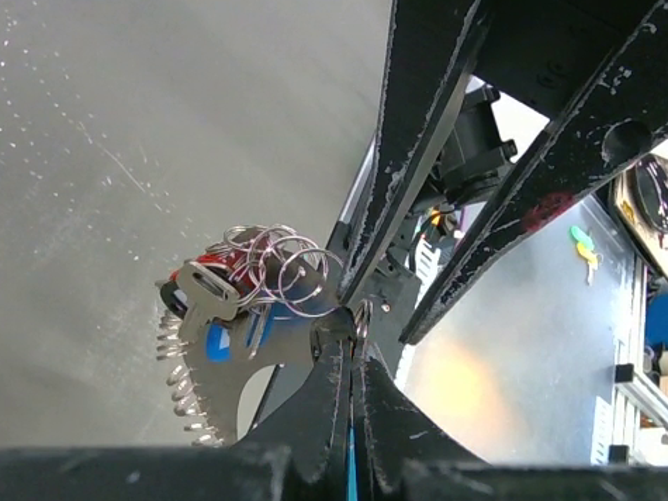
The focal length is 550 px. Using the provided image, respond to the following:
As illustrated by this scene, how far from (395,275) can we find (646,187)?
611 mm

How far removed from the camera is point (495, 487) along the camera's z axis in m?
0.031

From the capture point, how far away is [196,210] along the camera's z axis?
428 mm

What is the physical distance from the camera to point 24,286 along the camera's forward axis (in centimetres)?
33.9

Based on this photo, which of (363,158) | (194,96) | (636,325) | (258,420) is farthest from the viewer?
(636,325)

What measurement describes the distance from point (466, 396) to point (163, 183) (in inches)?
14.40

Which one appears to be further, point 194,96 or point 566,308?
point 566,308

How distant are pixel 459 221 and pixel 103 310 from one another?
39.8cm

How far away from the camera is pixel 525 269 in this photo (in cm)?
69.6

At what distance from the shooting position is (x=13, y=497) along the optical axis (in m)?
0.032

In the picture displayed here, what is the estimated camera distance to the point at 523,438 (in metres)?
0.609

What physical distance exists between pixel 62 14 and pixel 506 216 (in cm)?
39.7

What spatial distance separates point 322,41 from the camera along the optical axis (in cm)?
57.1

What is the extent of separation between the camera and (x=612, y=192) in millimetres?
866

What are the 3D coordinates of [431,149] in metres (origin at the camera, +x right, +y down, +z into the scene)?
(0.022, -0.023, 0.128)

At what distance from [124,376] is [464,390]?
35.0 centimetres

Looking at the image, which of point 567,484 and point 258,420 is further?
point 258,420

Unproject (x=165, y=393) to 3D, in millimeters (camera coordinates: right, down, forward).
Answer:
(-116, 98, 375)

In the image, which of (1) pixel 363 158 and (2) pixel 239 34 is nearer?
(2) pixel 239 34

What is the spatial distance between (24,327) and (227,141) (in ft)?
0.699

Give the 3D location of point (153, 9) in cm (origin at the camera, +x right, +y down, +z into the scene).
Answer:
(-14.4, -19.2, 45.2)

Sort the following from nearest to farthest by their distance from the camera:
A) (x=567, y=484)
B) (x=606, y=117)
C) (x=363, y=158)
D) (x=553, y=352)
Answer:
(x=567, y=484) < (x=606, y=117) < (x=363, y=158) < (x=553, y=352)

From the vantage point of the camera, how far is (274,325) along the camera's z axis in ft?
0.588
